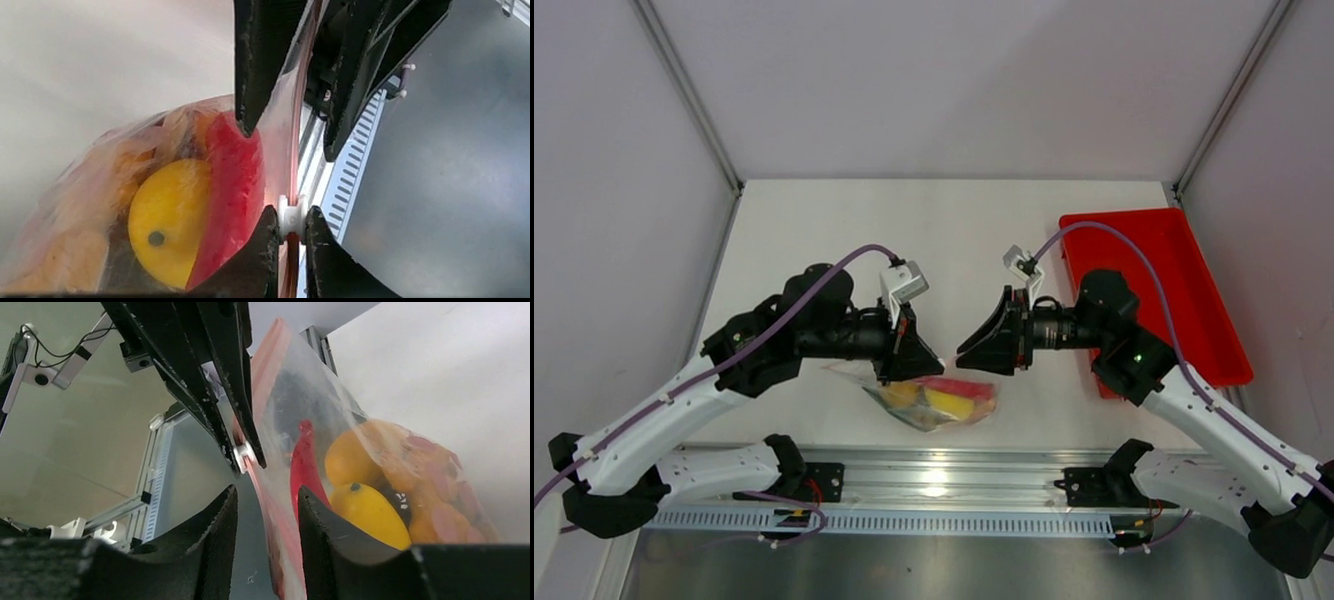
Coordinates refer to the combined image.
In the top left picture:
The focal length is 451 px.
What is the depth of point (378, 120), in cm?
57.5
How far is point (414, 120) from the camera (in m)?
0.60
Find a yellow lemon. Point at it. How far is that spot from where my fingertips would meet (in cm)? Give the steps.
Where the fingertips would meet: pixel (293, 214), depth ≈ 14.9 cm
Yellow lemon: pixel (163, 228), depth ≈ 25.9 cm
Ahead = object depth − fingertip depth = 25.9 − 14.9 = 11.0 cm
Right of the fingertips ≈ -7.6 cm
Down from the fingertips ≈ 2.1 cm
Straight-line distance = √(ahead² + right² + down²) = √(11.0² + (-7.6)² + 2.1²) = 13.5 cm
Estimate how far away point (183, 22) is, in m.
0.49
